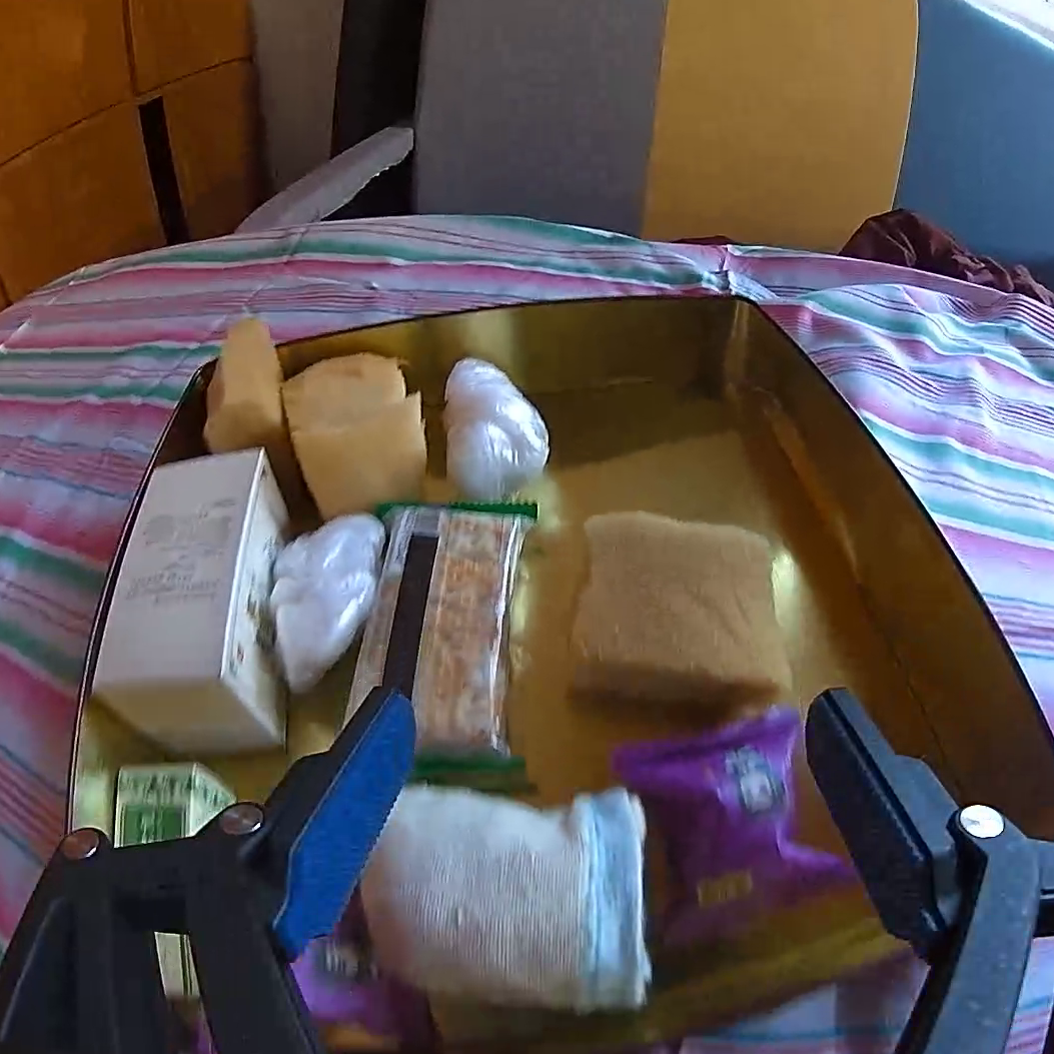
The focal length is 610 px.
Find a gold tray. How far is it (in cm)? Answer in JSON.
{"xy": [675, 406], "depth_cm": 30.2}
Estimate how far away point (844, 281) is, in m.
0.449
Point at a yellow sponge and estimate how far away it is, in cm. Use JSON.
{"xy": [675, 605], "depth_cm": 17.7}
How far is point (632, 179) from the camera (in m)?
0.812
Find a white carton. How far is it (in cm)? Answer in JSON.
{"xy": [185, 668], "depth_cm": 13.9}
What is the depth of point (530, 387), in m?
0.299
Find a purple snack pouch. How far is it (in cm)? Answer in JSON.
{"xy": [720, 795], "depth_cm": 14.1}
